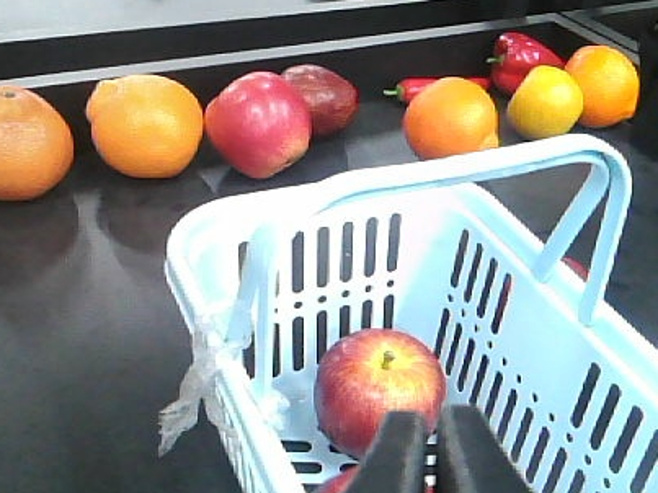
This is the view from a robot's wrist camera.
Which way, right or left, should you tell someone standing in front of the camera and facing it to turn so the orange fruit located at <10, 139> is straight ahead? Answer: right
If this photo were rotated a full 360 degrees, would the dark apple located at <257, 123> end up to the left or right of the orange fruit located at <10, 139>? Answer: right
